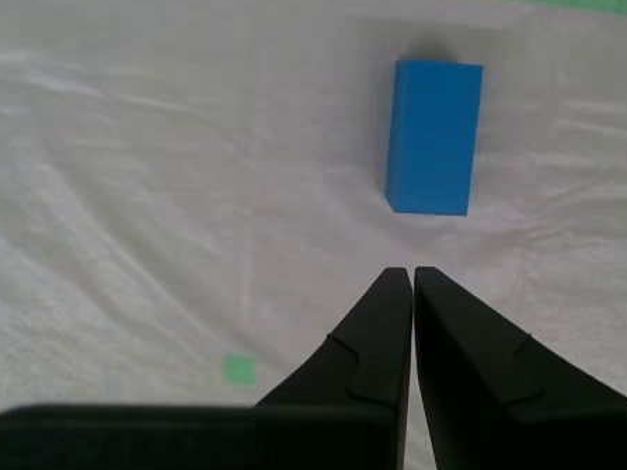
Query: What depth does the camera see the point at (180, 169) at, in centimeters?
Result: ~31.9 cm
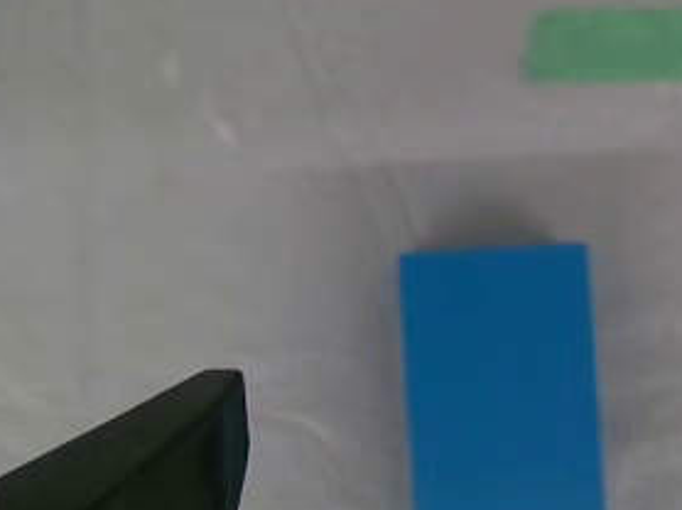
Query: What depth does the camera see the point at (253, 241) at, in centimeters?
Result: ~23.9 cm
